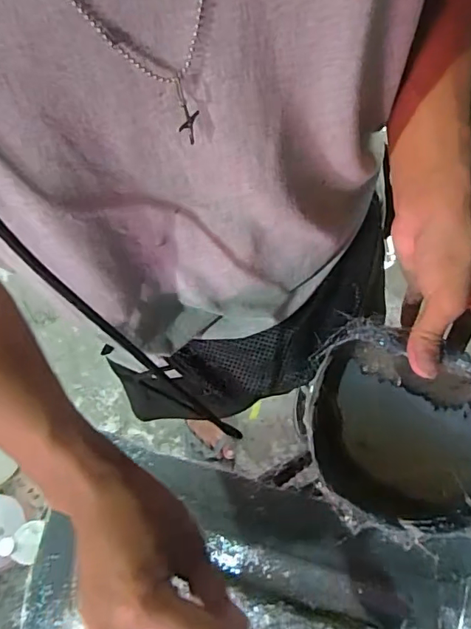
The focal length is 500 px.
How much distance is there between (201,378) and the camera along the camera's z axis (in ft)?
1.54

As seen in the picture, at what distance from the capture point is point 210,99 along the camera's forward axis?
0.23 m

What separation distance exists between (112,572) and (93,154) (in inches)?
9.38

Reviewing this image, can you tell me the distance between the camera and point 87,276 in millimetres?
300

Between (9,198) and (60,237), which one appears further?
(60,237)

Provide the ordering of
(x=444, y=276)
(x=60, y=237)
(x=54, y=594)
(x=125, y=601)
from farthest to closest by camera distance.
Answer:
(x=54, y=594), (x=444, y=276), (x=125, y=601), (x=60, y=237)

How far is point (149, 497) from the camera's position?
340mm

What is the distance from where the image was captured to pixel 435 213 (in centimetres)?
35.4

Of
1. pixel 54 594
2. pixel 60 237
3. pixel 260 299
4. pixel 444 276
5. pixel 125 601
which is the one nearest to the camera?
pixel 60 237

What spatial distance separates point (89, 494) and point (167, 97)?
250 millimetres

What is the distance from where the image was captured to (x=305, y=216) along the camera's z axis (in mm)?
349

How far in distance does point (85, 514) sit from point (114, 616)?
0.203 feet

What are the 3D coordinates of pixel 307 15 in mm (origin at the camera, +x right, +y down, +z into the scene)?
(33, -138, 217)

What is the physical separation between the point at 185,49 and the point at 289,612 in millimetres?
420

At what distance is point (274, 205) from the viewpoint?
0.32 m

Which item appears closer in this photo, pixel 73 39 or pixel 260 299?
pixel 73 39

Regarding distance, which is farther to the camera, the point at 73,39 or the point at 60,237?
the point at 60,237

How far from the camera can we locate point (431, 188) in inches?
14.00

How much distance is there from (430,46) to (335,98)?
4.93 inches

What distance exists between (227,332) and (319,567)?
211mm

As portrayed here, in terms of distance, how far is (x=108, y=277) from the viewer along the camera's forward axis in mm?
316

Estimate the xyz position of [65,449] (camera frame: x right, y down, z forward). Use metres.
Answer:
(-0.112, 0.087, 0.340)

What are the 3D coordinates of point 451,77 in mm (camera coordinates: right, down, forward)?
(157, -173, 344)
